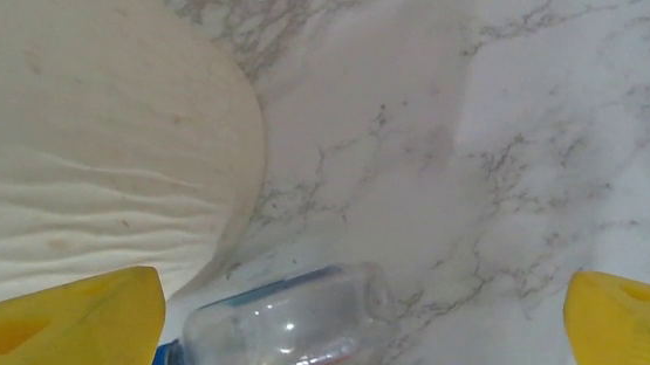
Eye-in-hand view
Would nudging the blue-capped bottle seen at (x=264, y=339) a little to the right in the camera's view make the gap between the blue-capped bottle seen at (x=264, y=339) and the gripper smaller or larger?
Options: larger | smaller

smaller

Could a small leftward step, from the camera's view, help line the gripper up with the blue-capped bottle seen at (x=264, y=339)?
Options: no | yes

yes

